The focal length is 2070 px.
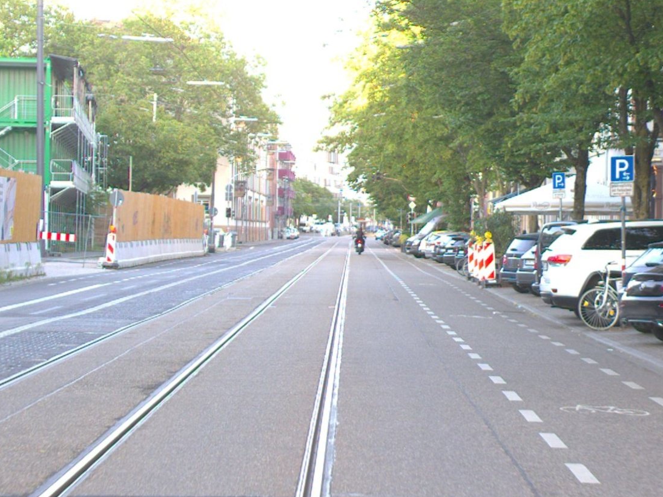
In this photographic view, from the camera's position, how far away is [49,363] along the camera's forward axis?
73.4 feet

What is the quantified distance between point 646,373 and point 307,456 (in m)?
9.96

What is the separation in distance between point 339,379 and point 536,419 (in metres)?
3.75

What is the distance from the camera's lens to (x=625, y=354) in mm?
26909

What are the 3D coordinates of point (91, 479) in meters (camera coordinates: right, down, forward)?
(-1.46, 1.39, 12.65)

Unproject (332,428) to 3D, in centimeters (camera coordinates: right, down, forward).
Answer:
(1, 137, 1588)

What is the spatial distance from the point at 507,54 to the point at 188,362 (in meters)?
31.2

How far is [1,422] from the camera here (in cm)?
1586

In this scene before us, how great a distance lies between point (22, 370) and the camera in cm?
2134

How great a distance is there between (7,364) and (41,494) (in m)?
10.5

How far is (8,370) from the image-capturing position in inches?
839

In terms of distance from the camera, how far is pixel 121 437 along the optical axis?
49.2 feet

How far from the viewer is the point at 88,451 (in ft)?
46.1

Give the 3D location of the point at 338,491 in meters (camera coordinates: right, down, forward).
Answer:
(0.04, 1.39, 11.94)

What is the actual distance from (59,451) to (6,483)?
1747 mm

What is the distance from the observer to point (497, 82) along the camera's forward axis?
55.2 meters

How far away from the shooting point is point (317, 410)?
56.6 feet
